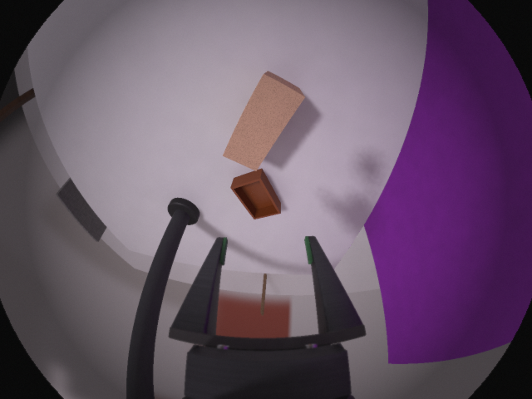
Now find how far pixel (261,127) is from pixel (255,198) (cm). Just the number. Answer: 20
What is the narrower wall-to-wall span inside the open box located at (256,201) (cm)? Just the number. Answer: 5
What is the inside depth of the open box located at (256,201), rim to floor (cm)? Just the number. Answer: 3
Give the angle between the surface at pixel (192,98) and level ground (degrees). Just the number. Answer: 0
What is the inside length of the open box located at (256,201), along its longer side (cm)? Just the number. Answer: 9
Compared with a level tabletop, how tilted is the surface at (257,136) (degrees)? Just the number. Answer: 0
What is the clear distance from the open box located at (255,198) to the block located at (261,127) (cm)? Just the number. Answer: 4
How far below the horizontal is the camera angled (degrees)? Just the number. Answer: 45
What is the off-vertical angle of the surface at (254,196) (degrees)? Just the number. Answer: 89
